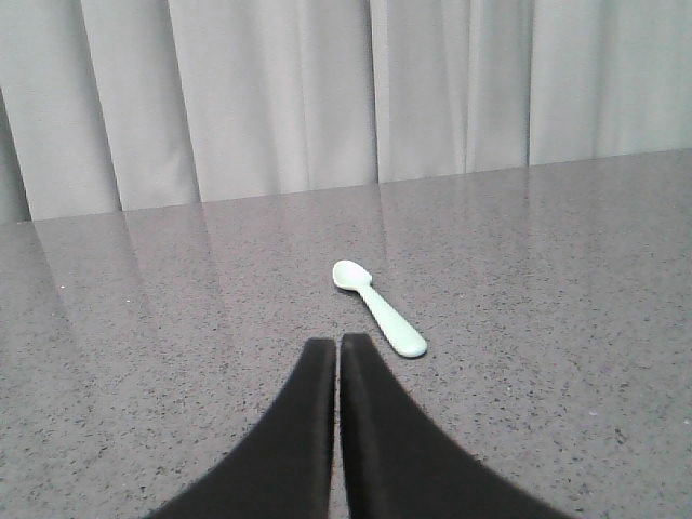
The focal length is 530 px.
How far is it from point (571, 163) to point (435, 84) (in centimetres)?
23.3

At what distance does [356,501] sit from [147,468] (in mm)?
236

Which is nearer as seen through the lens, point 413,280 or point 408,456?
point 408,456

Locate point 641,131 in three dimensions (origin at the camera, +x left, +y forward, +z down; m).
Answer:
(-0.468, 0.821, -0.161)

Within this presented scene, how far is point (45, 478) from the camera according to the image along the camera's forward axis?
288mm

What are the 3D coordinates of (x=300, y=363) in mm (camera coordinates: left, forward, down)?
(6, 104, 24)

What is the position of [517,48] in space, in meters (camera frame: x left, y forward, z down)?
(-0.263, 0.772, -0.271)

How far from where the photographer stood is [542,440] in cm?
27.5

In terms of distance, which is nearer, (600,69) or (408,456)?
(408,456)

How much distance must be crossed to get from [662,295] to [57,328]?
1.574 ft

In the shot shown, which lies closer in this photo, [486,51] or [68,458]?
[68,458]

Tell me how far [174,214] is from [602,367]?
0.59 m

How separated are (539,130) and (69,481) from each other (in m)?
0.74

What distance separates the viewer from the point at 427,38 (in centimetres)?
76.4

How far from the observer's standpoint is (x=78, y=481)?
0.28m

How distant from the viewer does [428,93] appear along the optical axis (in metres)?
0.79

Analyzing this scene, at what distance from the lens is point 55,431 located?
1.066 ft

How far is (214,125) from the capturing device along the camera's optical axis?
0.78m

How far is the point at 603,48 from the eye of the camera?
0.79 m

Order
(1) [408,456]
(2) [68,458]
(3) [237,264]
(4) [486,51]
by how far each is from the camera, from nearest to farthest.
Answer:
1. (1) [408,456]
2. (2) [68,458]
3. (3) [237,264]
4. (4) [486,51]

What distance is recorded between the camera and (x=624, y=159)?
0.79m

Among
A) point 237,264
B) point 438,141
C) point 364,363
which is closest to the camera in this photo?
point 364,363

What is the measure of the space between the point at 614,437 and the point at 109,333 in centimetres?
36.3
